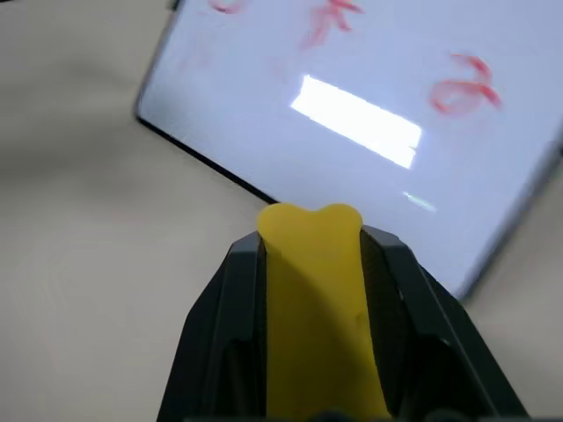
Determine the distance from the spot at (238, 253) to the spot at (341, 266). In cm, please. Roughly is fine.
3 cm.
What depth would a depth sensor at the camera report for the spot at (341, 266) (cm)? Roughly is fine.
9 cm.
How far is the spot at (162, 98) away from the spot at (489, 229) (cm)? Roughly is fine.
24 cm.
Camera distance of the spot at (162, 98) (cm)? Roughly is fine.
27 cm.
Estimate how far from the lens the spot at (168, 106) is. In cm, please. Roughly is fine.
26 cm.
